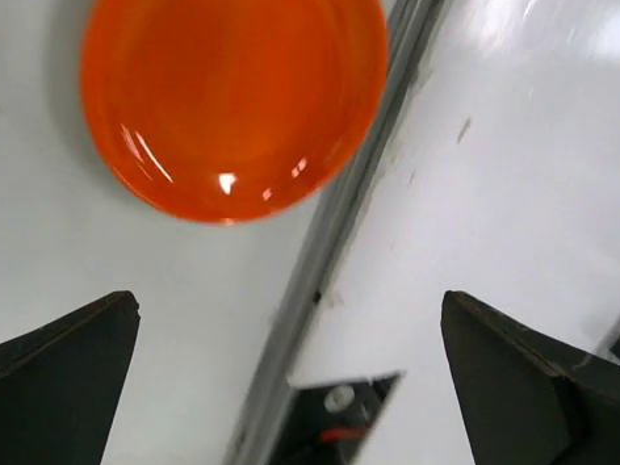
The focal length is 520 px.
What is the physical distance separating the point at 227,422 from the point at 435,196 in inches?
9.56

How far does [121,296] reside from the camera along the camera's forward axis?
14.4 cm

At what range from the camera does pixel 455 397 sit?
22.32 inches

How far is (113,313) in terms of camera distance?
13.3 cm

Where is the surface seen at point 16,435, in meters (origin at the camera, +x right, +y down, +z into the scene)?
(-0.052, 0.036, 0.089)

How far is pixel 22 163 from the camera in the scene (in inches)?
9.22

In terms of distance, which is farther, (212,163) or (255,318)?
(255,318)

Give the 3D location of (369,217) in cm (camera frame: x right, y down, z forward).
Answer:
(4.1, -1.0, 35.2)

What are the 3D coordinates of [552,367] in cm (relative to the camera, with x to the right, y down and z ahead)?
(4.1, 2.3, 8.7)

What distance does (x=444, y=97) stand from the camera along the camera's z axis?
32.4 centimetres

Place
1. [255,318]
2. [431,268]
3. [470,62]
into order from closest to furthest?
[470,62] → [255,318] → [431,268]

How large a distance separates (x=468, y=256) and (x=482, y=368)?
327 millimetres

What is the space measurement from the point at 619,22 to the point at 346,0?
0.224 meters

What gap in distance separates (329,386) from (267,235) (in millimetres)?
192

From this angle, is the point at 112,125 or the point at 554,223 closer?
the point at 112,125

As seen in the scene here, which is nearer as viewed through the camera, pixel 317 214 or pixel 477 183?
pixel 317 214

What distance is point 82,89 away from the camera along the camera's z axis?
223mm

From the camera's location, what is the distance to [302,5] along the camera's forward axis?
0.824 feet

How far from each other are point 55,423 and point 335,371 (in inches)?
13.72

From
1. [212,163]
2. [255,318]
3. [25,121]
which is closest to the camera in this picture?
[25,121]

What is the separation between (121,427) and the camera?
36.0 centimetres

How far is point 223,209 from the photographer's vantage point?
0.918 feet

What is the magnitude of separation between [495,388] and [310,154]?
0.203 m
